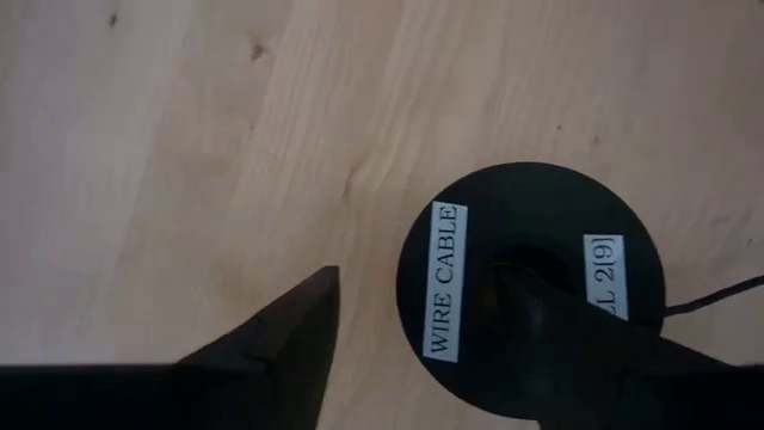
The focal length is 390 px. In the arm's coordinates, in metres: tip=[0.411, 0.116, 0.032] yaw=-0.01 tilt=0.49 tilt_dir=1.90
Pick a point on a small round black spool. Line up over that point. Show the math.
Small round black spool: at (564, 203)
Where the gripper would land: (428, 279)
Gap right in the picture ≈ 0.046 m
Gap up in the picture ≈ 0.025 m
Picture right, in the arm's axes = (cos(yaw), sin(yaw)) = (cos(-0.01), sin(-0.01)) = (1.000, -0.010)
Picture up, in the arm's axes = (-sin(yaw), cos(yaw)) = (0.010, 1.000)
Move = gap right · picture right + gap up · picture up = 0.046 · (1.000, -0.010) + 0.025 · (0.010, 1.000) = (0.046, 0.025) m
New position = tip + move = (0.411, 0.116) + (0.046, 0.025) = (0.457, 0.141) m
Length of the move = √(0.046² + 0.025²) = 0.052 m
Lined up before moving (within 0.02 m)? 0.052 ≥ 0.02, so no
